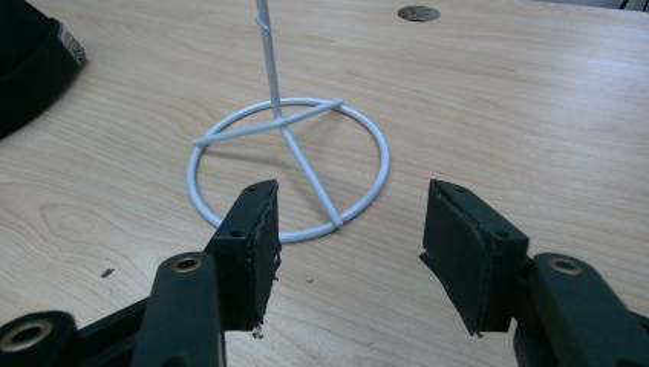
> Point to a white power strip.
This image doesn't seem to have a white power strip in it.
> Camera distance of the surface at (72,251)? Answer in a sentence.
The surface at (72,251) has a depth from the camera of 18.8 centimetres.
> Find the black cap. Give the pixel, then the depth in cm.
(35,72), 27.7 centimetres
